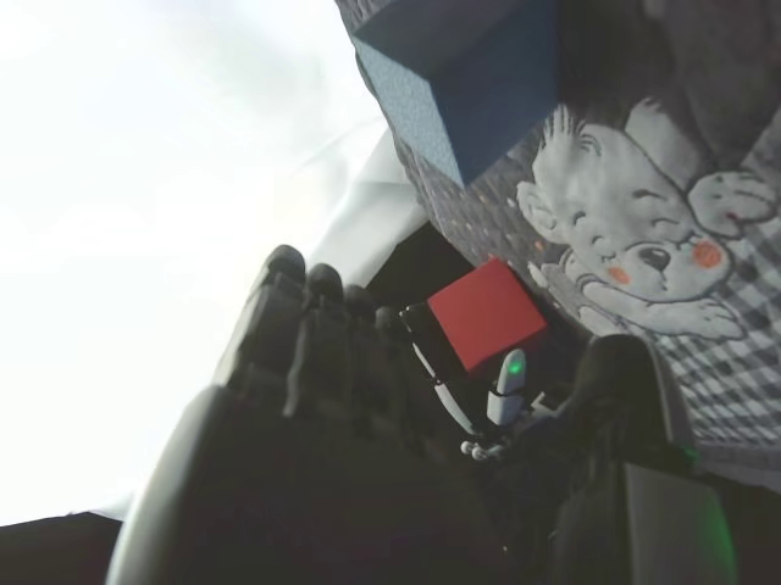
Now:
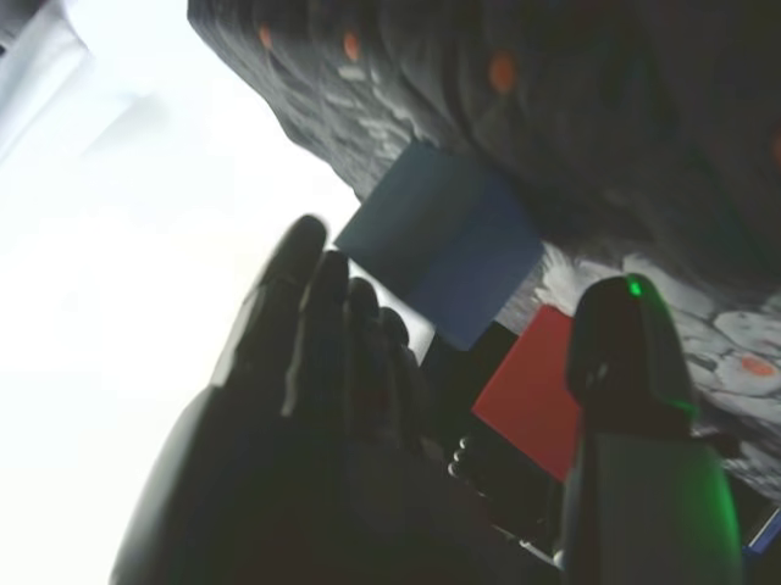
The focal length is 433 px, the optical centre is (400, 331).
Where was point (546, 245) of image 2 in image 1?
[553, 111]
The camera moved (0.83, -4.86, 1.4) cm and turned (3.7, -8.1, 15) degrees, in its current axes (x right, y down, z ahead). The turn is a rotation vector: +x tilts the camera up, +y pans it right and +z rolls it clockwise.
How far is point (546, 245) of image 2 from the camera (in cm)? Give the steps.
Same point in image 1: (553, 111)
Lens distortion: too large to triangulate
Estimated depth ≈ 10.9 cm
